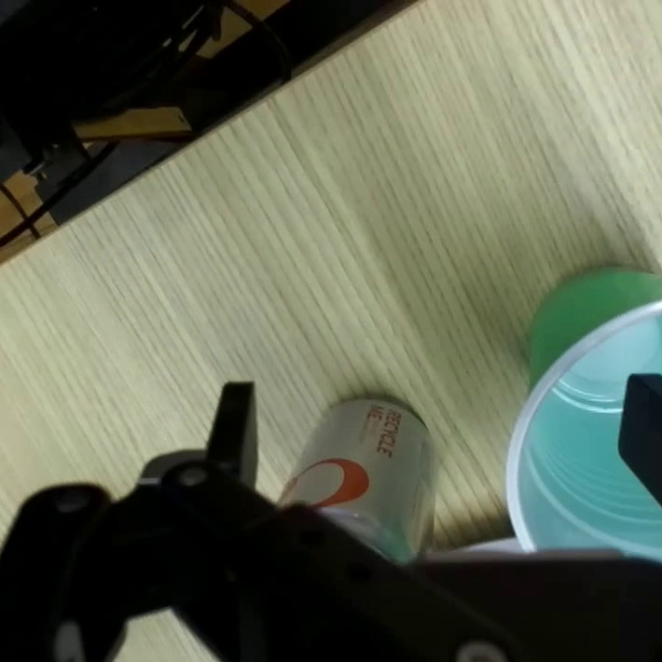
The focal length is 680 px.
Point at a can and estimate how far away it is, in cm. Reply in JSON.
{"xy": [362, 478], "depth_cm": 22.8}
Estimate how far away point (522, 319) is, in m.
0.28
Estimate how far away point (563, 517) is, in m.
0.20
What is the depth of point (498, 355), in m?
0.28
